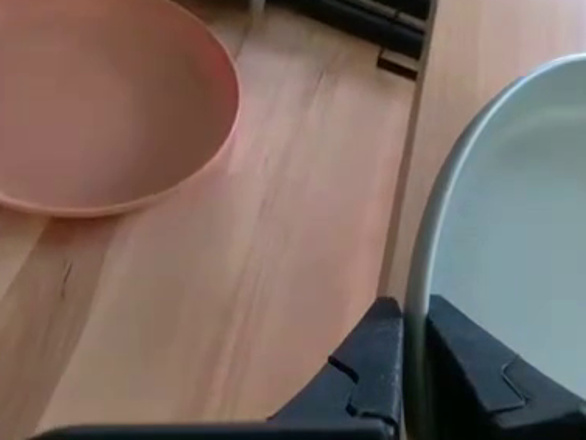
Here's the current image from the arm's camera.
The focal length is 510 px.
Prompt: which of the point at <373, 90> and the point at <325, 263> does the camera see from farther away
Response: Of the point at <373, 90> and the point at <325, 263>, the one sitting further away is the point at <373, 90>.

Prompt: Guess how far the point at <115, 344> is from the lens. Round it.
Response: The point at <115, 344> lies at roughly 0.28 metres from the camera.

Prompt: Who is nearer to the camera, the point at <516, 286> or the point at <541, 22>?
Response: Comparing how far the point at <516, 286> and the point at <541, 22> are from the camera, the nearer is the point at <516, 286>.

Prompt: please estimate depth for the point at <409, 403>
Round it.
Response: The camera depth at the point at <409, 403> is 0.09 metres.

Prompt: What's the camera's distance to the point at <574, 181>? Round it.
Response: Measured from the camera, the point at <574, 181> is 0.15 metres away.

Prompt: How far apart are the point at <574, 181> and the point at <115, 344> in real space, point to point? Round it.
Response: The straight-line distance between the point at <574, 181> and the point at <115, 344> is 0.24 metres.

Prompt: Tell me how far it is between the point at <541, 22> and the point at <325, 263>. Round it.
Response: The 3D distance between the point at <541, 22> and the point at <325, 263> comes to 0.18 metres.

